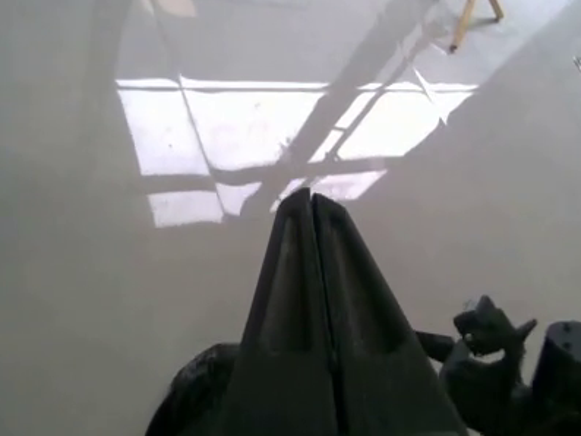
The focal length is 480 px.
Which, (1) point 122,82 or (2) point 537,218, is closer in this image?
(1) point 122,82

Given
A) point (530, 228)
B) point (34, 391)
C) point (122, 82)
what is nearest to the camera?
point (34, 391)

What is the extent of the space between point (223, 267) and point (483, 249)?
65.2 cm

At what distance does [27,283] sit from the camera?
70.4cm

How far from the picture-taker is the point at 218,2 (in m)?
1.116

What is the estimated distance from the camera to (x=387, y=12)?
1.389m

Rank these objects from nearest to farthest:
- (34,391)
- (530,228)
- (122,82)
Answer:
(34,391)
(122,82)
(530,228)

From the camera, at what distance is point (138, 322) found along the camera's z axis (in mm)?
749

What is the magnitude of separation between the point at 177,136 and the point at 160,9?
1.071 ft

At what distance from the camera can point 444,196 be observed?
116.6 cm

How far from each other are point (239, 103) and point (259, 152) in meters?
0.123

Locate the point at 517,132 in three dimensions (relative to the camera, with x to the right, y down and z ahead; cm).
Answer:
(65.8, -25.0, 141.6)

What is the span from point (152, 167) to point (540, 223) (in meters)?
1.008

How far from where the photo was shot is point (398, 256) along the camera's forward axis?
1027 millimetres

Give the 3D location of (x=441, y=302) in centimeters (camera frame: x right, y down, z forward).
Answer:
(31.8, 17.9, 102.5)

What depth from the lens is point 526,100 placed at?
1514mm

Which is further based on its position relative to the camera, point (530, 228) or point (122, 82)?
point (530, 228)

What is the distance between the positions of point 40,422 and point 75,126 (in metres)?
0.490

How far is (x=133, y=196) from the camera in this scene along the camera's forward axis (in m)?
0.829

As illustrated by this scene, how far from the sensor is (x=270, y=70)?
42.94 inches

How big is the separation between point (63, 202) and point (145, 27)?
44.1cm

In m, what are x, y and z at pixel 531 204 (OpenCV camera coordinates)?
(0.642, -0.037, 1.297)

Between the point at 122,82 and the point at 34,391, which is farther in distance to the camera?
the point at 122,82
